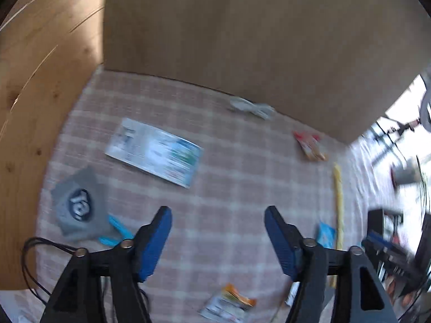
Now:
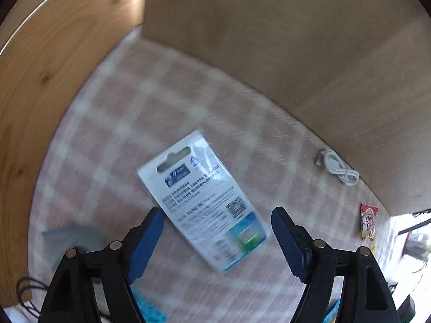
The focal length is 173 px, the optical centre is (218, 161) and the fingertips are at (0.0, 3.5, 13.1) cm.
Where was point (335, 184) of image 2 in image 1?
[255, 120]
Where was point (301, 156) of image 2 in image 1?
[214, 108]
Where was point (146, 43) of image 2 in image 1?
[106, 73]
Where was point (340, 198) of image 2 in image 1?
[265, 129]
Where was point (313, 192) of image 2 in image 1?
[233, 128]
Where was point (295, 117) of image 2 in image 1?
[203, 86]
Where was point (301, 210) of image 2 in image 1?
[228, 140]
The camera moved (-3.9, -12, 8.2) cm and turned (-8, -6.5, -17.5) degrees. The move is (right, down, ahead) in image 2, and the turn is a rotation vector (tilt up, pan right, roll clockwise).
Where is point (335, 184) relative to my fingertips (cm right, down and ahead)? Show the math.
In image 1: (255, 120)
Lens distortion: too large to triangulate
Depth by eye ≈ 20.0 cm
Right of the camera ≈ 16.3 cm
Down from the camera ≈ 3.1 cm
Offset = (right, down, depth) - fingertips = (16.3, 3.1, 20.0) - (0.0, 3.5, 13.1) = (16.3, -0.4, 6.9) cm
Would closing now pinch that exact spot? no
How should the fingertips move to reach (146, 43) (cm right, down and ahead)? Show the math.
In image 1: (106, 73)
Lens distortion: too large to triangulate
Depth by eye ≈ 15.7 cm
Right of the camera ≈ -8.6 cm
Down from the camera ≈ -14.1 cm
Offset = (right, down, depth) - fingertips = (-8.6, -14.1, 15.7) - (0.0, 3.5, 13.1) = (-8.6, -17.6, 2.6) cm
Would closing now pinch that exact spot? no
